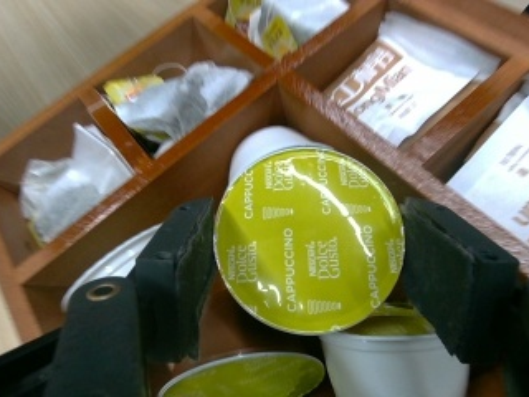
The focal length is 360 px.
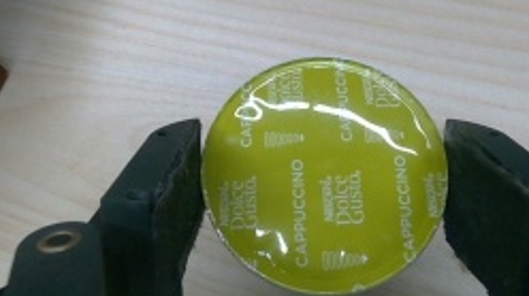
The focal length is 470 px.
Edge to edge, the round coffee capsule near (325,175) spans 0.05 meters.
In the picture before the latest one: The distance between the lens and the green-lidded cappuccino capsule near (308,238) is 0.09 meters.
